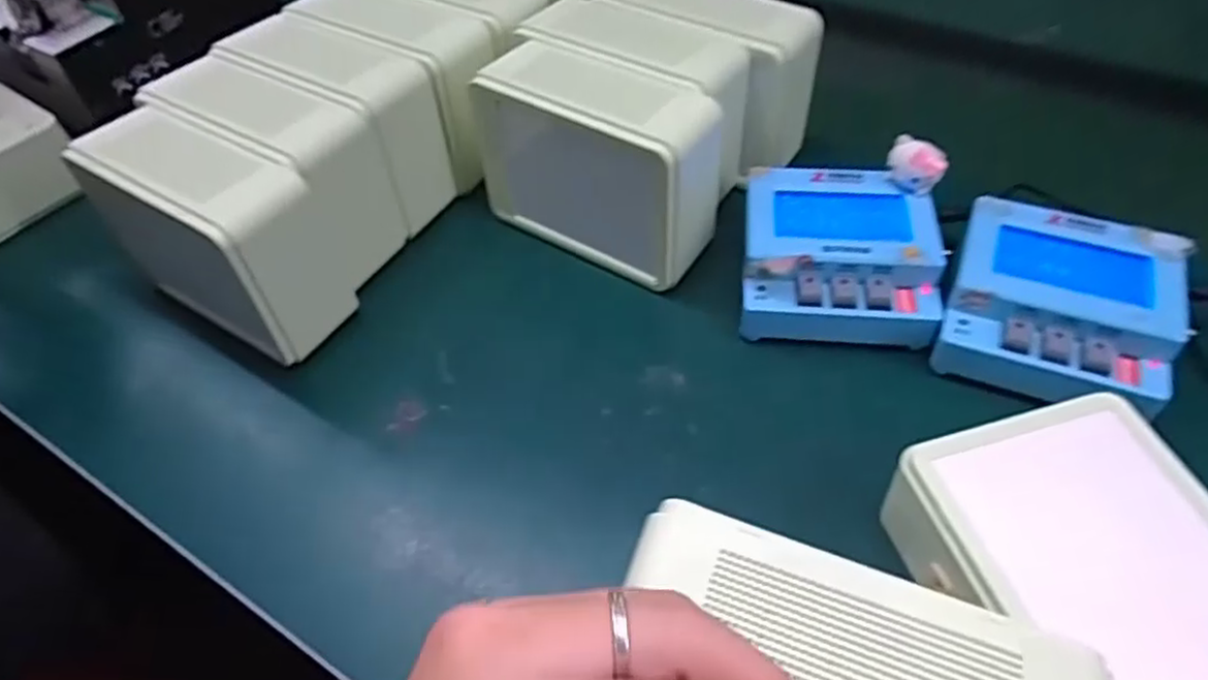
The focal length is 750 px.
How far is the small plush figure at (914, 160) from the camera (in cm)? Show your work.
Opposite edges: (889, 151), (942, 178)
Physical size ≈ 3.3 cm
Size in pixels = √((942 − 889)² + (178 − 151)²) = 59 px
Distance from the camera = focal length × physical size ÷ size in pixels = 750 × 3.3 ÷ 59 = 41.9 cm
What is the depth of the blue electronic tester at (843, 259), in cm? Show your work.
Opposite edges: (744, 257), (947, 259)
Physical size ≈ 11.4 cm
Size in pixels = √((947 − 744)² + (259 − 257)²) = 203 px
Distance from the camera = focal length × physical size ÷ size in pixels = 750 × 11.4 ÷ 203 = 42.1 cm
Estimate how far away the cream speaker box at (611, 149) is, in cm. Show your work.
Opposite edges: (475, 119), (720, 199)
Physical size ≈ 15.3 cm
Size in pixels = √((720 − 475)² + (199 − 119)²) = 258 px
Distance from the camera = focal length × physical size ÷ size in pixels = 750 × 15.3 ÷ 258 = 44.5 cm
